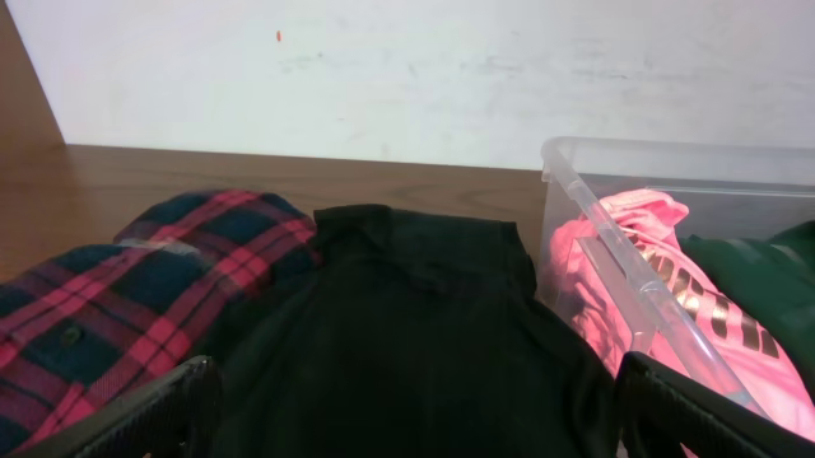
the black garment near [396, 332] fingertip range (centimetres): 18.0
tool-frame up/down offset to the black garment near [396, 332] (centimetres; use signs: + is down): 10.8
